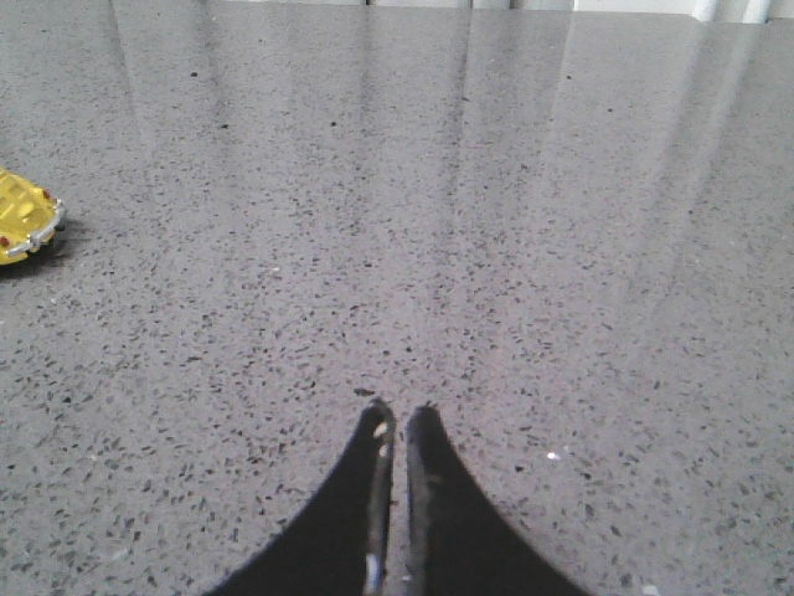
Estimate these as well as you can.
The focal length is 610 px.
Operator: Would lining up on the yellow beetle mean heading right? Write 1 for yes and 0 for no.
Robot: 0
Operator: Along the gripper's pointing direction, would the yellow beetle lie beyond a 60 mm advance? Write 1 for yes and 0 for no.
Robot: 1
Operator: How far is the yellow beetle from the tool's pointing line, up or down, in the wrist camera image? Roughly is fine. Tell me briefly.
Robot: It's 15 mm up.
